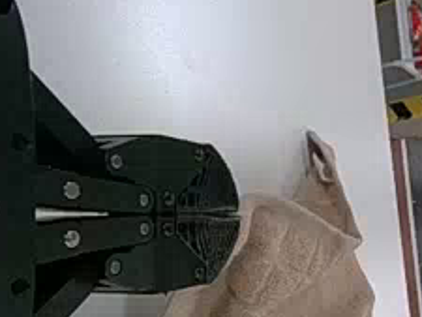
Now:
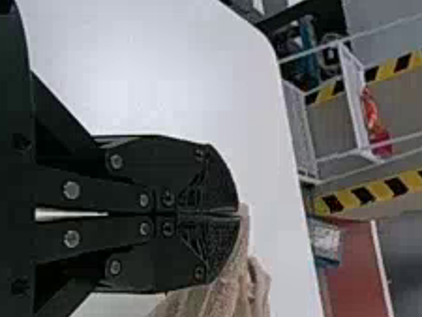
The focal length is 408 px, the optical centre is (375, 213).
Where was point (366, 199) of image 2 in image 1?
[402, 115]
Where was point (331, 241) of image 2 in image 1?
hidden
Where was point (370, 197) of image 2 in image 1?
[406, 114]
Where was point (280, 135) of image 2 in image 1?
[371, 19]
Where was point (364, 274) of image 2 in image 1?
hidden
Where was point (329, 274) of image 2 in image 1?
hidden
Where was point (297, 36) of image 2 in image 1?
out of view
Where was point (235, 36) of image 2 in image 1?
out of view
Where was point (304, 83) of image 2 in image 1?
out of view
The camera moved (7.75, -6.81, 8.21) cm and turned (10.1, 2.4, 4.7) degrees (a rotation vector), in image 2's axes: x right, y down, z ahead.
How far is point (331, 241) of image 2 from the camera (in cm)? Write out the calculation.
Match in image 1: hidden, so can't triangulate
Depth by eye: about 212.0 cm
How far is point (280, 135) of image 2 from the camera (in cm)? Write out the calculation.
Match in image 1: (371, 19)
Lens distortion: small
Without the rotation = (371, 19) rotated by (-10.1, -2.4, -4.7) degrees = (343, 102)
Parallax in x = 343 - 280 = 63 px
Pixels from centre = 343 - 375 = -32 px
Depth = (focal length * move right - pixels from centre * move ahead) / parallax = (408 * 7.75 - (-32) * 8.21) / 63 = (3162 - (-262.72)) / 63 = 3424.72 / 63 = 54.4 cm
